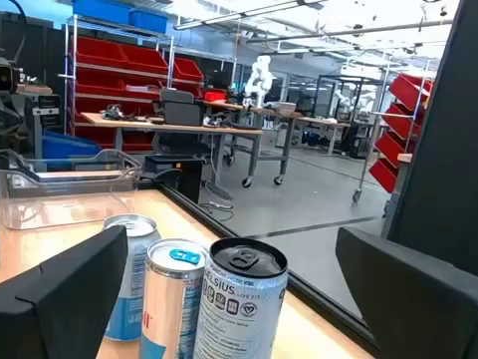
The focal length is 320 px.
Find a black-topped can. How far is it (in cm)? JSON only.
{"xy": [245, 279], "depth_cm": 20.3}
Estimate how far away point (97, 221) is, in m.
0.604
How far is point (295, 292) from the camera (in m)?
0.455
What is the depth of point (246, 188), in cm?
382.8
